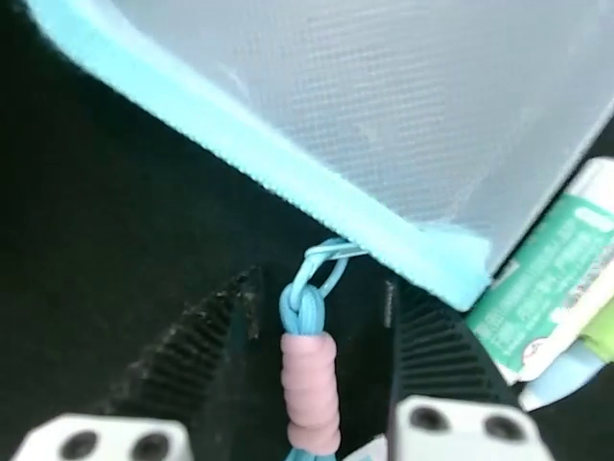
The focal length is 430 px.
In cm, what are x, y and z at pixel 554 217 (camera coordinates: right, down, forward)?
(6.8, -0.2, 11.7)

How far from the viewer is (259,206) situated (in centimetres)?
12.2

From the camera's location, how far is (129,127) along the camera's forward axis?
0.115 metres

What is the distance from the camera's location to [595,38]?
11.7 cm

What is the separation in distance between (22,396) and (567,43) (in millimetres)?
184

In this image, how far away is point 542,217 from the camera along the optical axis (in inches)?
4.97

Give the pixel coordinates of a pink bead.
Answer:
(309, 375)

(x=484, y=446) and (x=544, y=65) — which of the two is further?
(x=544, y=65)

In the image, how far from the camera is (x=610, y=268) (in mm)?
110

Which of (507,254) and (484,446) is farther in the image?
(507,254)

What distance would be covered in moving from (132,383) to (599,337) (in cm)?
11.8

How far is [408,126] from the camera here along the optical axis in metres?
0.119

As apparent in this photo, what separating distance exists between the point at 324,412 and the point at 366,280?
1.49 inches

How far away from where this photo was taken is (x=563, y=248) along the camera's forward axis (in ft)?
0.372

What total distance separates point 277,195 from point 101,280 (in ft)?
0.182

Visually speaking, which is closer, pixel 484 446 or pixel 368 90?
pixel 484 446

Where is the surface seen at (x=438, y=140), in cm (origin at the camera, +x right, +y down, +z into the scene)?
(3.8, -2.4, 12.1)

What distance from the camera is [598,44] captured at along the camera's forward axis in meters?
0.118
